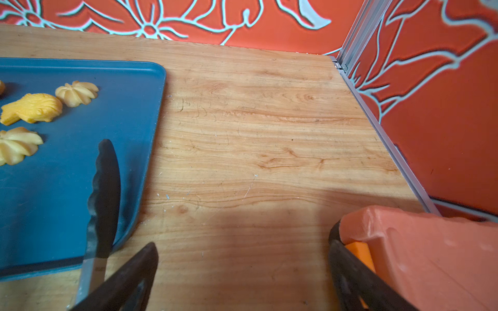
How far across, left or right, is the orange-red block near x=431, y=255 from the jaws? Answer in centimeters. 12.0 to the right
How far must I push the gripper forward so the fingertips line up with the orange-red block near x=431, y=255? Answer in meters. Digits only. 0.010
